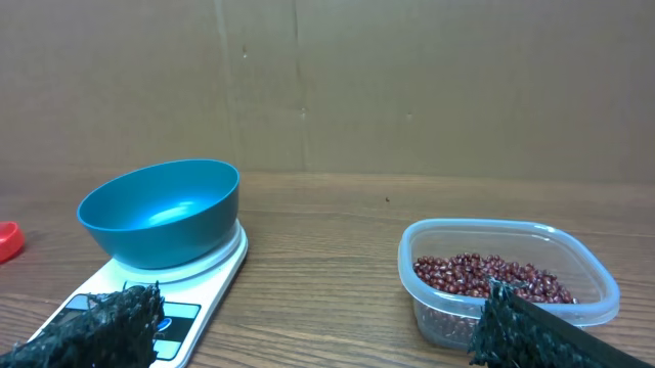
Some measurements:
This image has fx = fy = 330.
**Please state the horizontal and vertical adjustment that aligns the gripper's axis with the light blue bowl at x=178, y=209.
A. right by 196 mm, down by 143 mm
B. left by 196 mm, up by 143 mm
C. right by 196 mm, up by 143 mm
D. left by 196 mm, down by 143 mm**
D

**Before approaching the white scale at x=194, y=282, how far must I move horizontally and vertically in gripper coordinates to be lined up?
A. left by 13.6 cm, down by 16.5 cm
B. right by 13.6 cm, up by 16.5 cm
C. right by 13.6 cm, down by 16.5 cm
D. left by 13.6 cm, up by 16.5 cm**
A

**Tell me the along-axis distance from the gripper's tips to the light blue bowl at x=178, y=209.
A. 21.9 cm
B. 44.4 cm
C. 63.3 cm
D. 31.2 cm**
D

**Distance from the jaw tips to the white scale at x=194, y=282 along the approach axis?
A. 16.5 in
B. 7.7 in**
B

